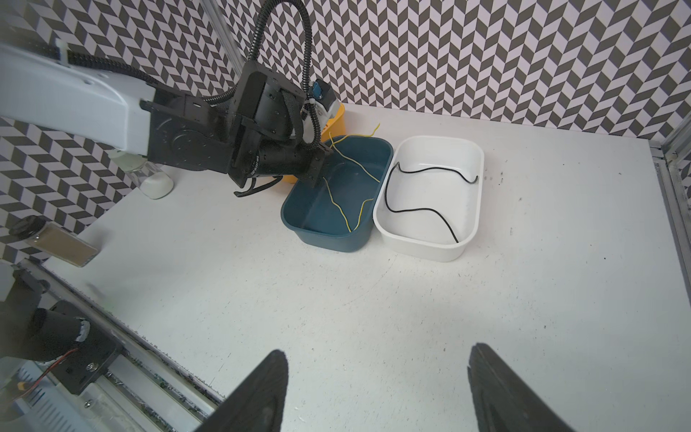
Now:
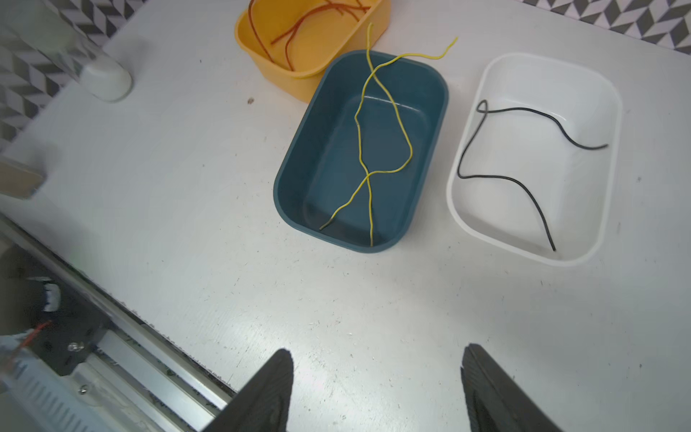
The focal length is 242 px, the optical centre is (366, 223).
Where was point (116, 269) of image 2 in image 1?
[136, 308]
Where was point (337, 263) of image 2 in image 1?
[306, 283]
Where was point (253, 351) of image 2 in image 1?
[234, 356]
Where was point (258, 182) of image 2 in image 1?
[252, 235]
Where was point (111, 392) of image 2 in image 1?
[111, 405]
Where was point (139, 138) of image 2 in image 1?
[170, 219]
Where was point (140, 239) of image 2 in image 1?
[158, 285]
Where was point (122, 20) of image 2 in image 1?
hidden
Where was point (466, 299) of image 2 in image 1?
[401, 293]
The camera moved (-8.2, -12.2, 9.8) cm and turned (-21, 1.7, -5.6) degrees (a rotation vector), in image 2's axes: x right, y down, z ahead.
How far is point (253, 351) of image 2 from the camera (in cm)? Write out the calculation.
Same point in image 1: (234, 356)
Lens distortion: small, but non-square pixels can throw off triangulation
Depth by eye ≈ 29.6 cm
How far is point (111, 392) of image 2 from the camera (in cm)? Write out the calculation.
Same point in image 1: (111, 405)
Lens distortion: small, but non-square pixels can throw off triangulation
Depth by eye ≈ 28.9 cm
